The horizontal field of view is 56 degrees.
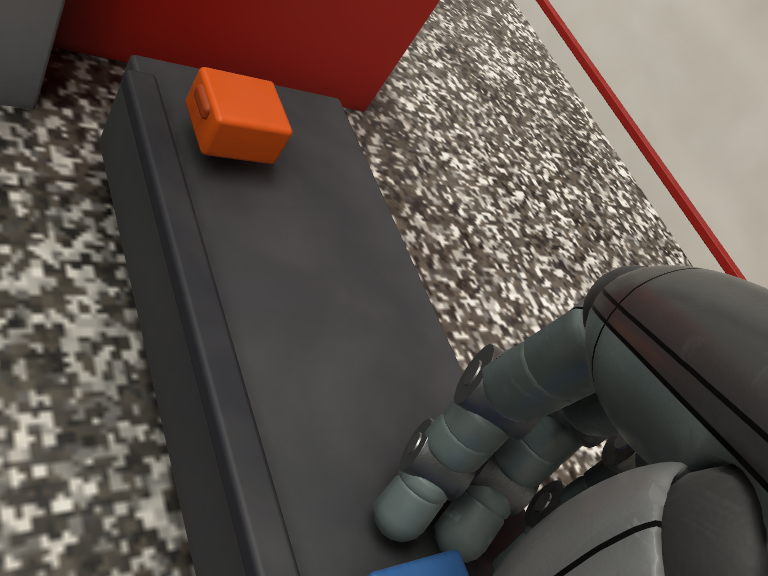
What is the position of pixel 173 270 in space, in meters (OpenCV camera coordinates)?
(-0.065, -0.005, 0.226)

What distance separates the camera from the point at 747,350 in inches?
3.66

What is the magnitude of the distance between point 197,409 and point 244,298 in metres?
0.039

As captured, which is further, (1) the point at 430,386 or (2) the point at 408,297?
(2) the point at 408,297

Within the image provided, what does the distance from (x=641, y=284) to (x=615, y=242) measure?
440mm

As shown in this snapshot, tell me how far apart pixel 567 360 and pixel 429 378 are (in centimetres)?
11.4

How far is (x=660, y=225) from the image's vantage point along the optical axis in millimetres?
607

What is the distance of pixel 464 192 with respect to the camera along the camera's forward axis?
0.473m

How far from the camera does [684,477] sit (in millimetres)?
90

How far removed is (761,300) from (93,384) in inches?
8.85

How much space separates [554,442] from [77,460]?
0.155 meters

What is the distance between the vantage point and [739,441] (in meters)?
0.083

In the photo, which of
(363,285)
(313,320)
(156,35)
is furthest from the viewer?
(156,35)

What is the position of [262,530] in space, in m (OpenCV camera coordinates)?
(-0.031, 0.062, 0.187)

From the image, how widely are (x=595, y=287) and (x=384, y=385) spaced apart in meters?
0.115

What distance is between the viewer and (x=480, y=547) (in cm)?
21.1

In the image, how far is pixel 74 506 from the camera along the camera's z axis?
232mm

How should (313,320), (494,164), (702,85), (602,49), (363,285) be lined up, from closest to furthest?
1. (313,320)
2. (363,285)
3. (494,164)
4. (702,85)
5. (602,49)

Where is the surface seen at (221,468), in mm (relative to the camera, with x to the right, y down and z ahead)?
(-44, 49, 196)

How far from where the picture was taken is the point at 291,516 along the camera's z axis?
0.202m

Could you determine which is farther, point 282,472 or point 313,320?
point 313,320

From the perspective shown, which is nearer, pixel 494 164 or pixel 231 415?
pixel 231 415

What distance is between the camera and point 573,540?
0.288 ft
